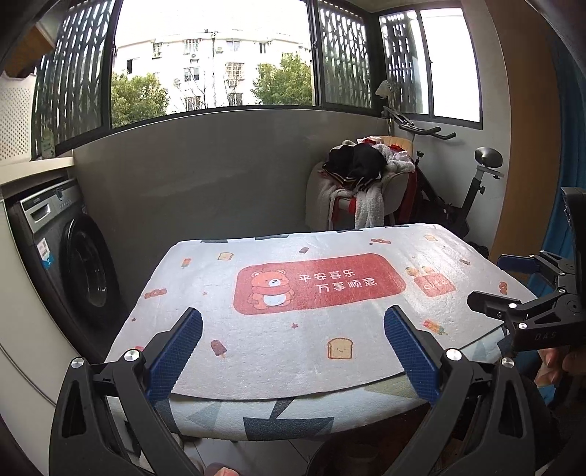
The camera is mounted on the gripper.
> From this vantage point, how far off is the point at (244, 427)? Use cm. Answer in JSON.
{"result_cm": 21.7}
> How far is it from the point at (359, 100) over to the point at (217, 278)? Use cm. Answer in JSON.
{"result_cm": 197.0}
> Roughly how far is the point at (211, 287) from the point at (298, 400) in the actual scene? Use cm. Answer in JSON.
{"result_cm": 32.3}
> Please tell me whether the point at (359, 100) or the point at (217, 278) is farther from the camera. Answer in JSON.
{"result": "point at (359, 100)"}
